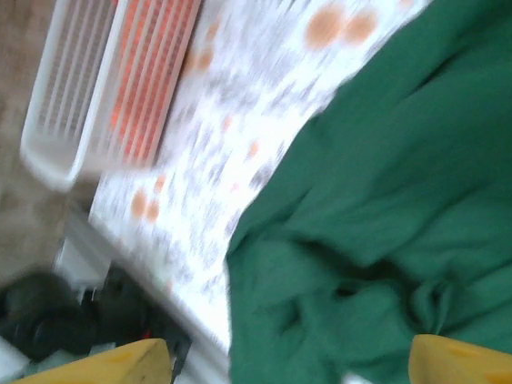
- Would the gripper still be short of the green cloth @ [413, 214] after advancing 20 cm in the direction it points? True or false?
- False.
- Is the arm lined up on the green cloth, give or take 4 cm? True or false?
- False.
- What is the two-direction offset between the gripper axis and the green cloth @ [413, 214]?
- Right 8.7 cm, down 2.8 cm.
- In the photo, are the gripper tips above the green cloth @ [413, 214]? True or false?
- False.
